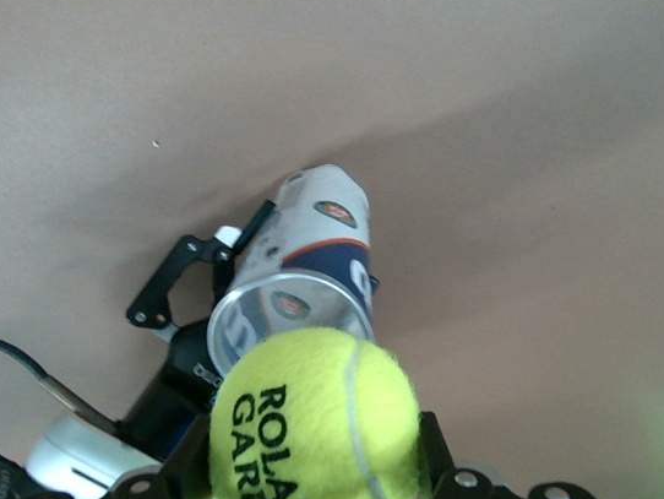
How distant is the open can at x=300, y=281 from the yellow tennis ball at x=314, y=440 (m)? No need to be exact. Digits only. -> 0.09
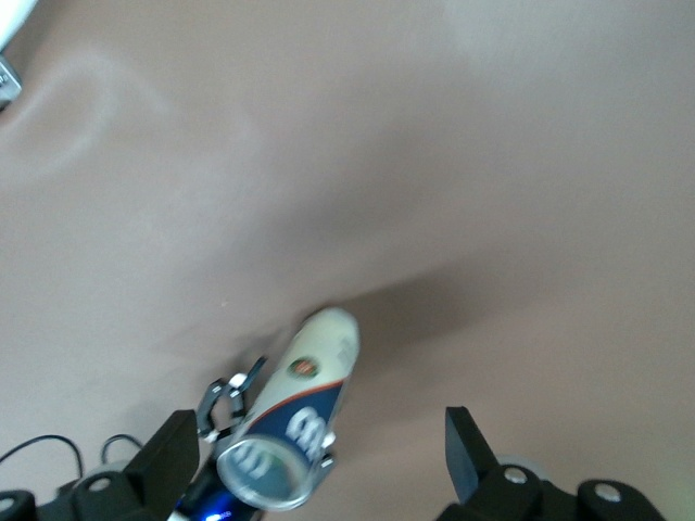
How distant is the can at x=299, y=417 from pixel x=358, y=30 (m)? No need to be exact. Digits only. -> 0.33
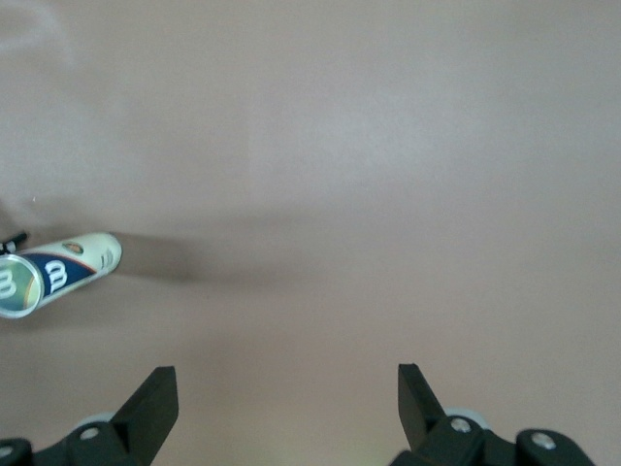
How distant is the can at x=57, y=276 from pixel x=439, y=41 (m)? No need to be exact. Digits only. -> 0.65
